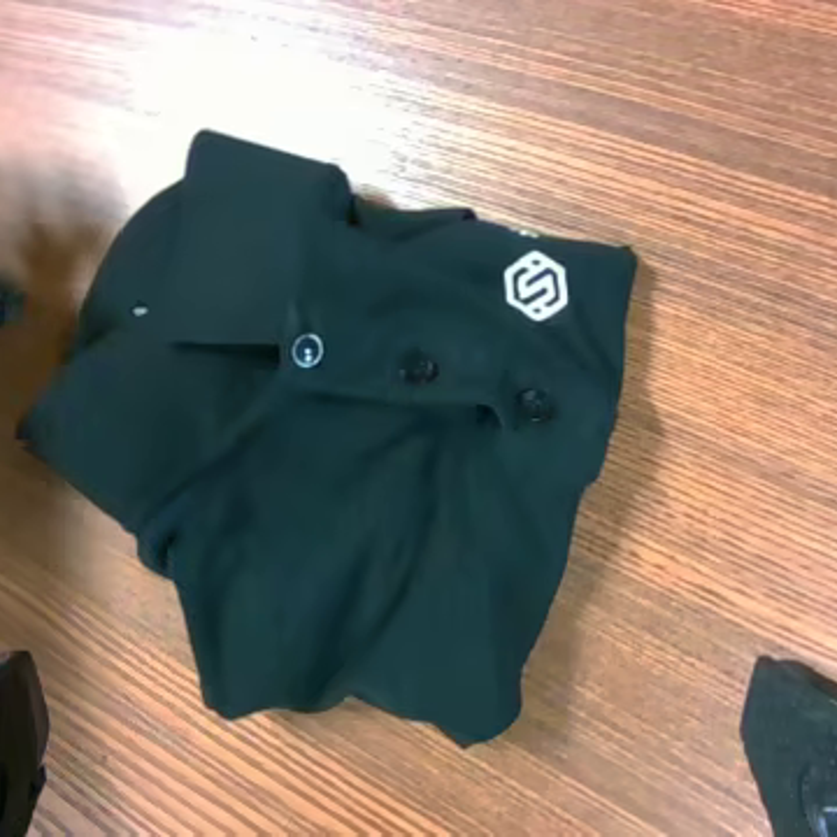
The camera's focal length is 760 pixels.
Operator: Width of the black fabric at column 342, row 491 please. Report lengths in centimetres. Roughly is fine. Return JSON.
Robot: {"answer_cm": 21}
